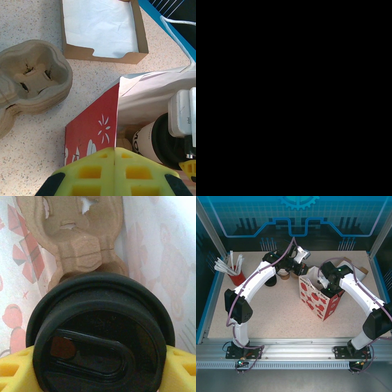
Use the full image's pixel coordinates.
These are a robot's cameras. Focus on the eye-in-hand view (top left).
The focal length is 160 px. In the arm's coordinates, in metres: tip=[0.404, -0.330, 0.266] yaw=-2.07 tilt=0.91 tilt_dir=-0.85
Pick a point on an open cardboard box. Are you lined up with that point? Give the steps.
Open cardboard box: at (79, 52)
Where the gripper would land, going straight down: (63, 157)
Offset right in the image ≈ 0.005 m
Offset up in the image ≈ 0.217 m
Image right, in the arm's axes = (cos(yaw), sin(yaw)) = (cos(-2.07), sin(-2.07)) = (-0.479, -0.878)
Image up, in the arm's axes = (-sin(yaw), cos(yaw)) = (0.878, -0.479)
Move = offset right × image right + offset up × image up = 0.005 × (-0.479, -0.878) + 0.217 × (0.878, -0.479) = (0.188, -0.108) m
New position = tip + move = (0.404, -0.330) + (0.188, -0.108) = (0.592, -0.438) m
Distance to move = √(0.188² + (-0.108)²) = 0.217 m
Lined up (within 0.02 m)? 0.217 ≥ 0.02, so no
